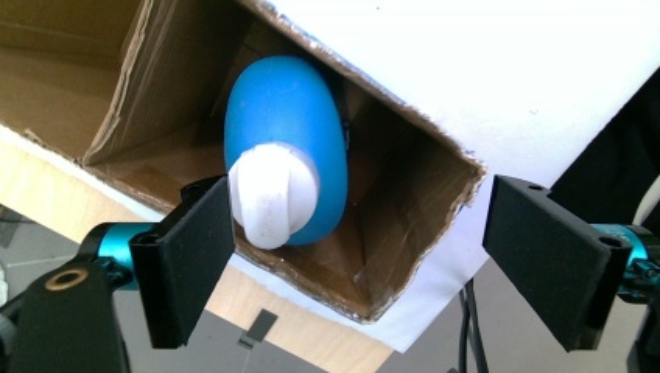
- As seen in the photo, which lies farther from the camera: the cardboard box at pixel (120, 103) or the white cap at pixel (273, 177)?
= cardboard box
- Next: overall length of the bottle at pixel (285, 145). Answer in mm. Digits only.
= 82
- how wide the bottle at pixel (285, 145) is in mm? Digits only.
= 49
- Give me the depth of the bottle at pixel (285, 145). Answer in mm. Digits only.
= 120
